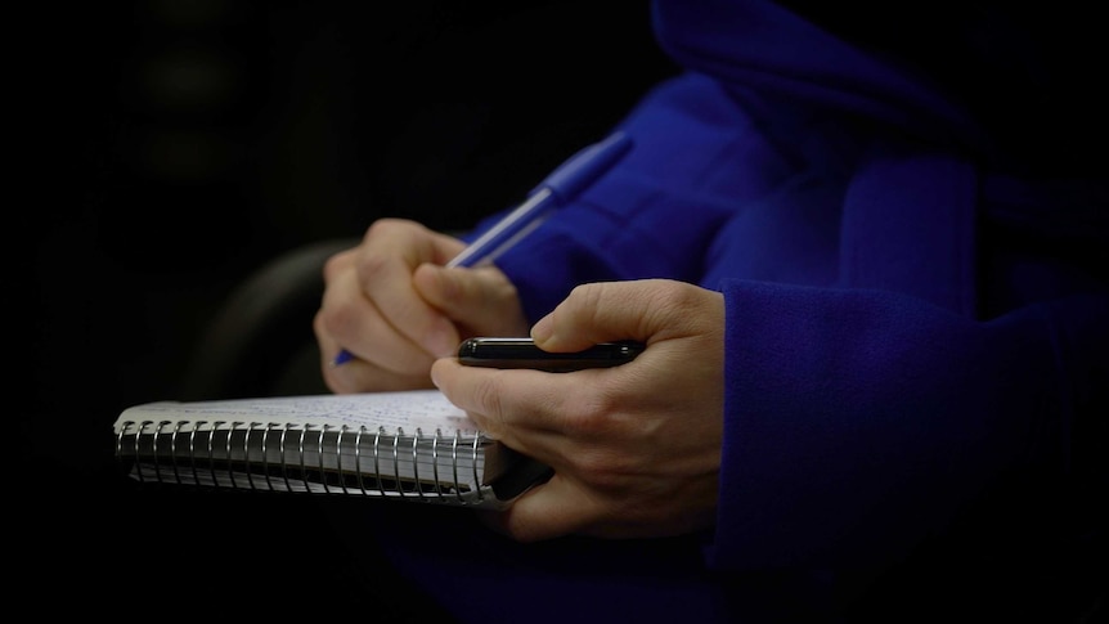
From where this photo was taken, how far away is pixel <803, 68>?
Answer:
533 mm
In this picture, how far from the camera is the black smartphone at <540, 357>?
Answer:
433 mm
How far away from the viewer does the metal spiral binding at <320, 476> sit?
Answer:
423 mm
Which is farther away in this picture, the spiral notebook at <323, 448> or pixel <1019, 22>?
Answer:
Pixel <1019, 22>
